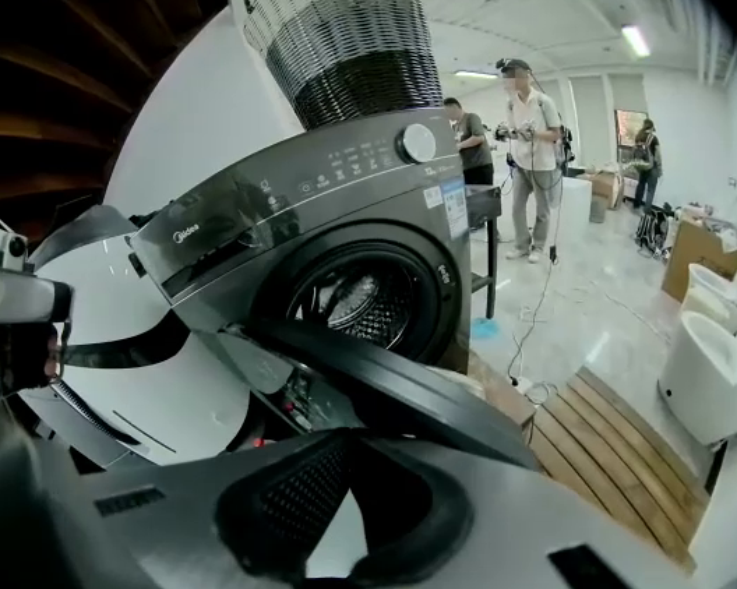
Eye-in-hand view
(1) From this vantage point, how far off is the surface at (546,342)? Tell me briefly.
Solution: The surface at (546,342) lies at roughly 1069 mm from the camera.
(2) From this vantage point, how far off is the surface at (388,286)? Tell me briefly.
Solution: The surface at (388,286) lies at roughly 478 mm from the camera.
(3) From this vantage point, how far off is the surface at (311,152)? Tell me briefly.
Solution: The surface at (311,152) lies at roughly 270 mm from the camera.
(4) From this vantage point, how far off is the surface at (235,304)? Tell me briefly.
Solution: The surface at (235,304) lies at roughly 309 mm from the camera.
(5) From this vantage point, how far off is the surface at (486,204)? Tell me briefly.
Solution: The surface at (486,204) lies at roughly 878 mm from the camera.
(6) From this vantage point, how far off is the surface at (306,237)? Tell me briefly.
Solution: The surface at (306,237) lies at roughly 312 mm from the camera.
